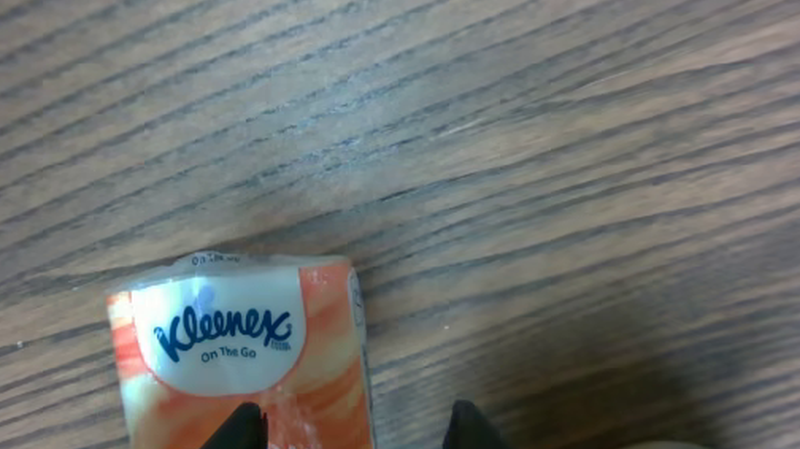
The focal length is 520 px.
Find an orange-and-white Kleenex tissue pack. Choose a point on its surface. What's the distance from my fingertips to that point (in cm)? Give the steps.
Where the fingertips would meet: pixel (344, 431), depth ≈ 9.5 cm
Orange-and-white Kleenex tissue pack: pixel (240, 326), depth ≈ 10.5 cm
Forward = object depth − fingertip depth = 10.5 − 9.5 = 1.0 cm
Right of the fingertips ≈ -2.1 cm
Down from the fingertips ≈ -1.8 cm
Total distance = √(forward² + right² + down²) = √(1.0² + (-2.1)² + (-1.8)²) = 2.9 cm
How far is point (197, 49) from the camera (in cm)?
12.9
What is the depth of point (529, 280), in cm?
13.7
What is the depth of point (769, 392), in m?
0.14
